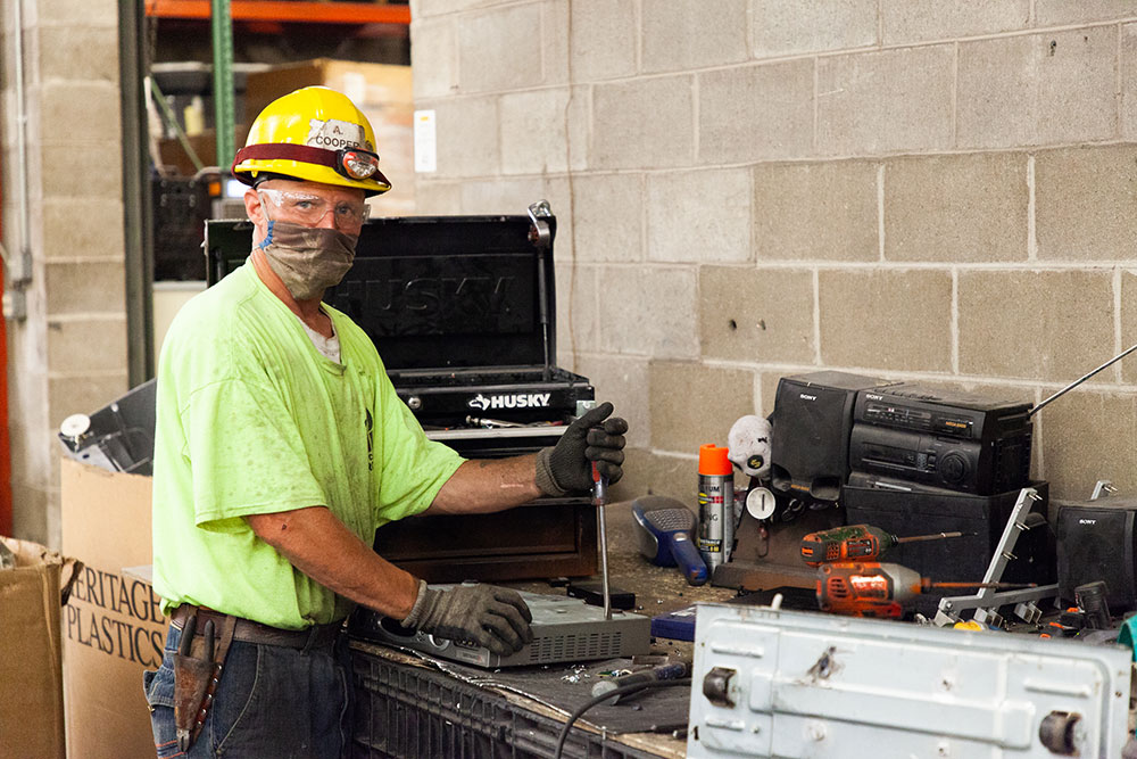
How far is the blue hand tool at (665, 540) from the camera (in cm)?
308.0
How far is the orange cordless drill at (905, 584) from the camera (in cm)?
187.5
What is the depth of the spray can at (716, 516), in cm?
295.9
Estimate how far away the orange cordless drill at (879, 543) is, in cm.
228.9
